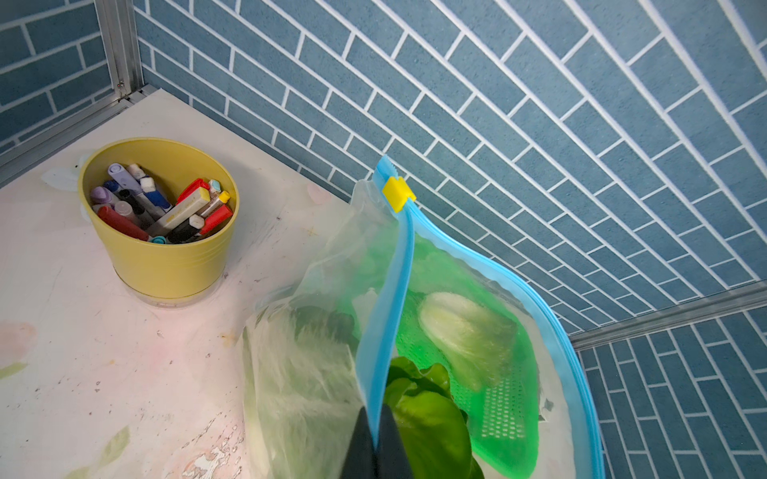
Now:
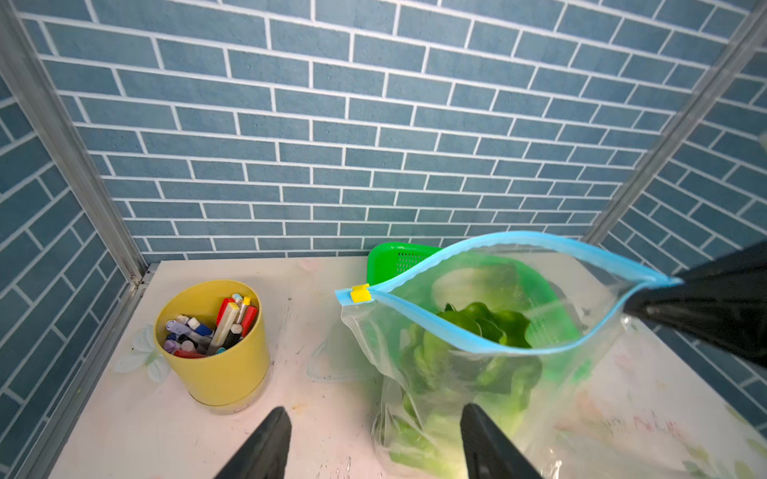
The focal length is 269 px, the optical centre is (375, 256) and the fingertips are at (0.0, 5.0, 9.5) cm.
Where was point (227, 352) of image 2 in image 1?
[168, 247]
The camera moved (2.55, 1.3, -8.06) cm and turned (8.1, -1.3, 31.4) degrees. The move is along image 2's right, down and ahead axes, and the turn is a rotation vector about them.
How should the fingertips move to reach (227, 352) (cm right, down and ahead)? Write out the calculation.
Match in image 1: (168, 247)
Lens distortion: small, but non-square pixels can throw off triangulation
Depth ≈ 30.0 cm
Right of the camera ≈ -16.5 cm
Down from the camera ≈ 10.0 cm
Offset = (right, down, depth) - fingertips = (-16.5, 10.0, 30.0) - (0.0, 5.0, 9.5) = (-16.5, 5.0, 20.5) cm
Between the fingers? no
